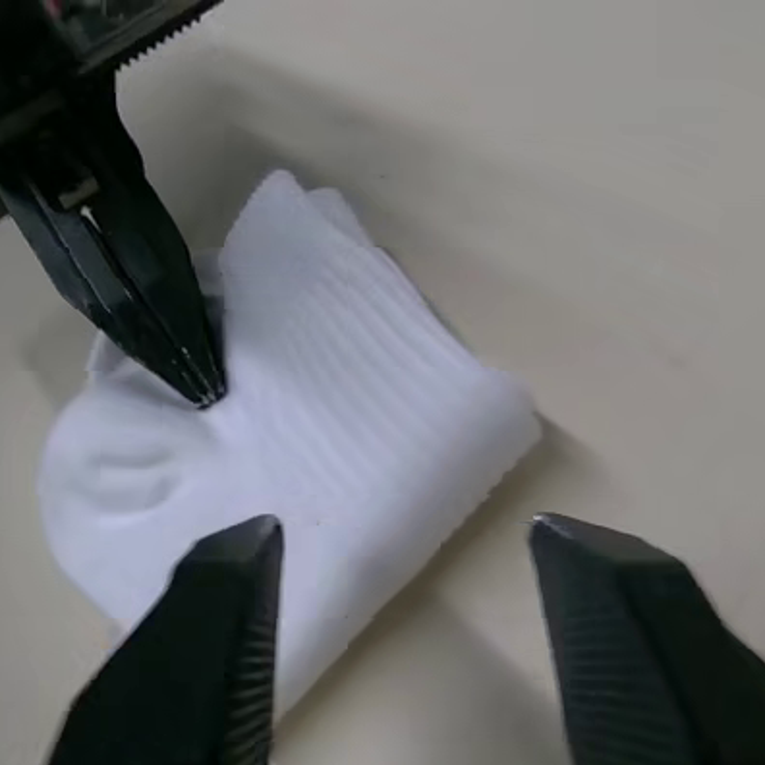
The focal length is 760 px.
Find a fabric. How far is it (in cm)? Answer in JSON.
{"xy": [362, 429], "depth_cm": 14.0}
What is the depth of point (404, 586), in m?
0.143
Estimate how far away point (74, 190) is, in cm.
17.3
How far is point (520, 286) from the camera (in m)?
0.167
